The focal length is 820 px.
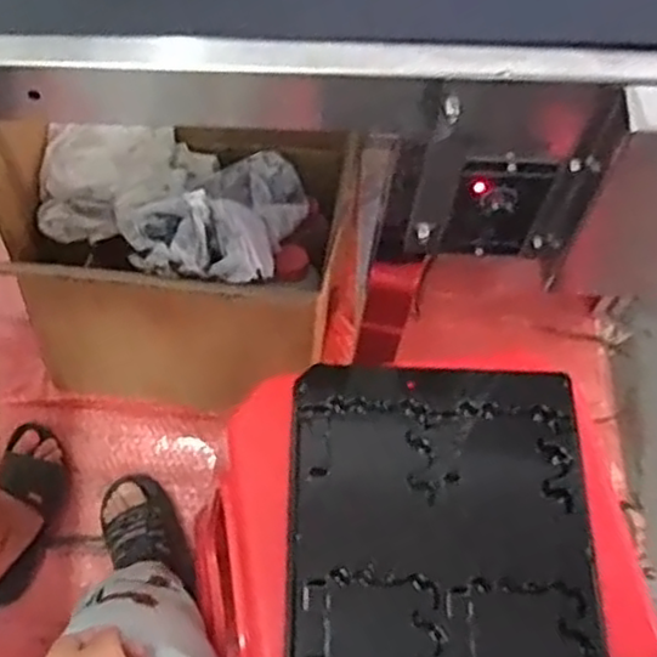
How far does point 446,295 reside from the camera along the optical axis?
53.36 inches

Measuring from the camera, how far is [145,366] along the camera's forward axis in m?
1.086

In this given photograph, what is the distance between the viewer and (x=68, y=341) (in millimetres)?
1071

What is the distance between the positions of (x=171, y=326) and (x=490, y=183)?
1.895ft

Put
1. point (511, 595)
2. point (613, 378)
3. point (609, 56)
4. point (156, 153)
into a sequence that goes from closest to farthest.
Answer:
point (609, 56) < point (511, 595) < point (156, 153) < point (613, 378)

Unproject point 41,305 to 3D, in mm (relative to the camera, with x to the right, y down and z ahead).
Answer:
(-375, -31, 1041)

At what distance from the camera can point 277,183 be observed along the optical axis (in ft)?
3.659

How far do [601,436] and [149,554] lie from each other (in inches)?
26.83

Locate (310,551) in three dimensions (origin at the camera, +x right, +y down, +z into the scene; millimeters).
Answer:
(-13, 162, 588)

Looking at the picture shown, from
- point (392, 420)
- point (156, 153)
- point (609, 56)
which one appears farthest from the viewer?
point (156, 153)

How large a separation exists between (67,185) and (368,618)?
0.675 metres

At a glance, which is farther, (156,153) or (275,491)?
(156,153)

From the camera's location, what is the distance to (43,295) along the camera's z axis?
3.392 feet

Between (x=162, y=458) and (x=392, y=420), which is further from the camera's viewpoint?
(x=162, y=458)

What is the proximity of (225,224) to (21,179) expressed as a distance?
26.2 cm

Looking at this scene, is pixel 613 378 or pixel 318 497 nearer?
pixel 318 497

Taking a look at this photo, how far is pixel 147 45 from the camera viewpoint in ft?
1.710

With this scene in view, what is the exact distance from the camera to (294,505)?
0.607m

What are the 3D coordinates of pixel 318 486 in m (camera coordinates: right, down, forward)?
(-0.008, 0.119, 0.612)

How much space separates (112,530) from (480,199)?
70.2 cm

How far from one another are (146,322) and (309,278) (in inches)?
8.71

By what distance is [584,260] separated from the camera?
1.501m

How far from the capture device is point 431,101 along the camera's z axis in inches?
20.55
